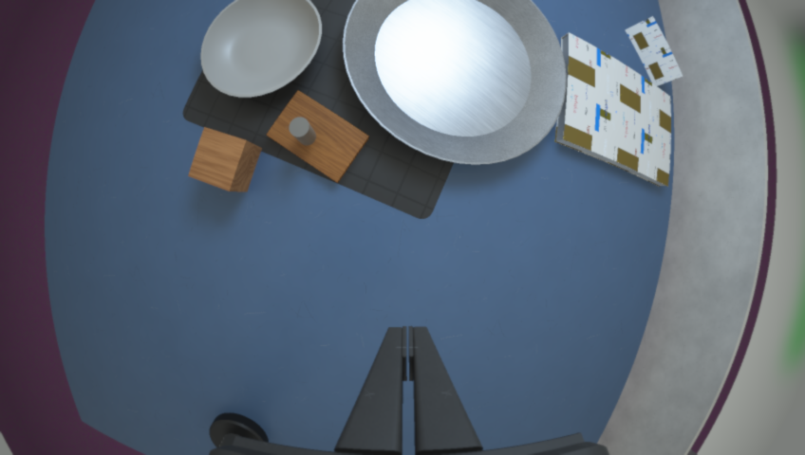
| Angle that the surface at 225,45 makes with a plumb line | 54° |
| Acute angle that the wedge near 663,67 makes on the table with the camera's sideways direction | 60° |
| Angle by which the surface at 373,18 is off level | 42° |
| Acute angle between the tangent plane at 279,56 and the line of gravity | 90° |
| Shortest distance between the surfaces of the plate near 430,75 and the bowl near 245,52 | 1.0 inches |
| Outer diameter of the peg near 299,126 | 0.8 inches |
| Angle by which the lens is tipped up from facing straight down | 10° |
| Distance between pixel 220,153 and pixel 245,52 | 5.6 inches |
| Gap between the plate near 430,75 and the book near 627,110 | 0.7 inches |
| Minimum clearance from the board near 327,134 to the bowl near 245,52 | 0.6 inches |
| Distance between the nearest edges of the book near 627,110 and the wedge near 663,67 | 0.4 inches |
